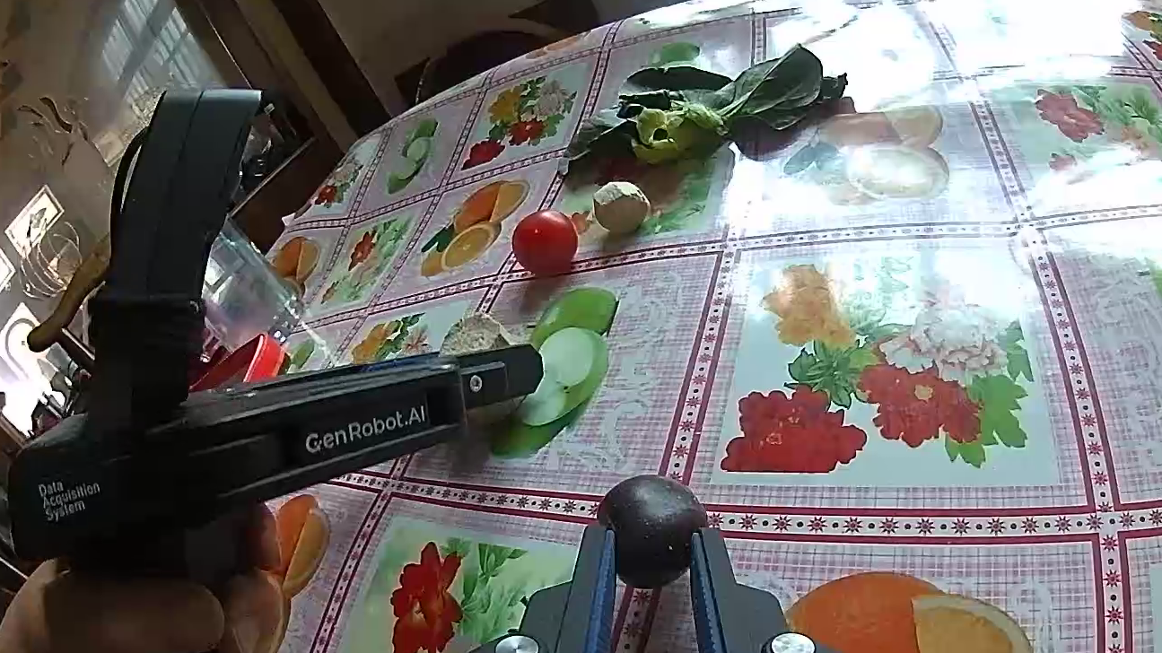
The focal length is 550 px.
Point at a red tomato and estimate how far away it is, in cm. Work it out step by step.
Location: (546, 238)
Endpoints: (512, 242), (577, 242)
Apparent span = 577 - 512 = 65 px
Actual span ~ 3.1 cm
Distance = focal length * actual span / apparent span = 550 * 3.1 / 65 = 26.2 cm
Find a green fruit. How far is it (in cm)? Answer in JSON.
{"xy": [586, 307], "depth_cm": 23.6}
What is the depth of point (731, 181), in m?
0.255
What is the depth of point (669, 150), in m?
0.275
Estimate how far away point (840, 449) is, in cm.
14.9
